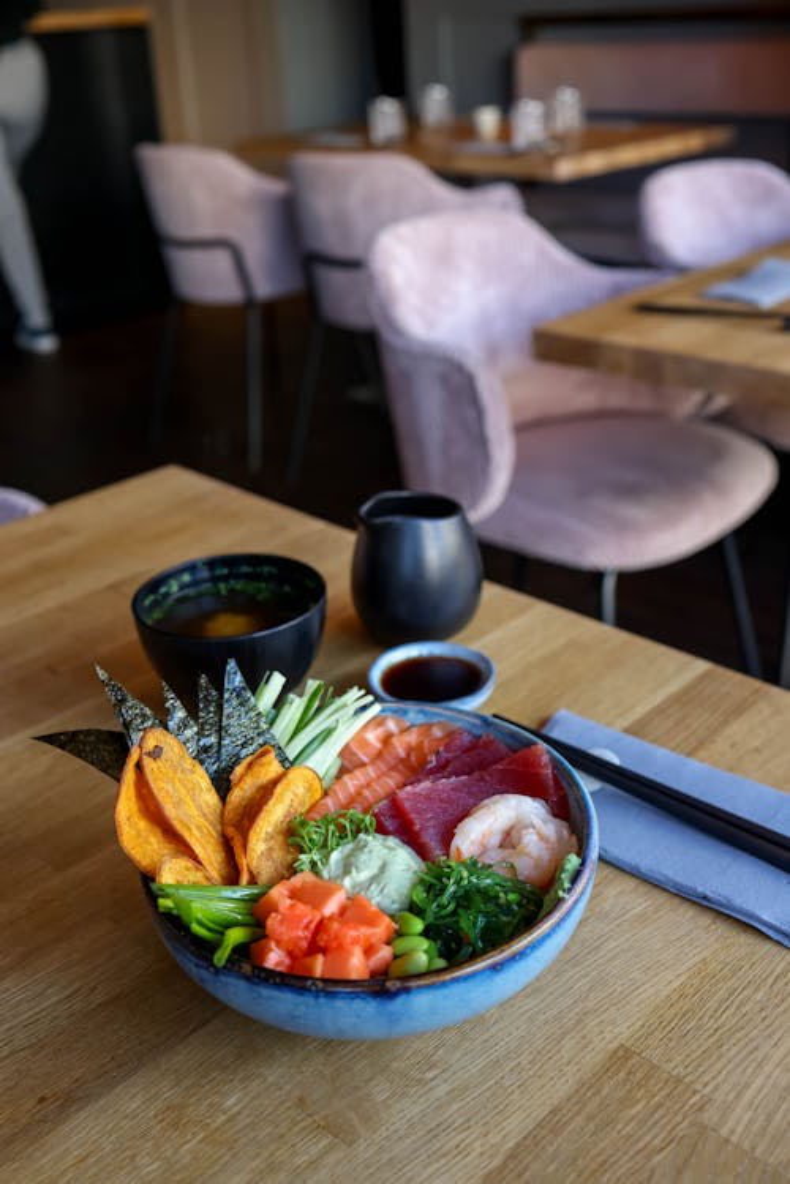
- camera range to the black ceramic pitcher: 111 centimeters
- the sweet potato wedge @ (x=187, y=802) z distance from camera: 88 centimeters
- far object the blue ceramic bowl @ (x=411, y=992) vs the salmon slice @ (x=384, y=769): the salmon slice
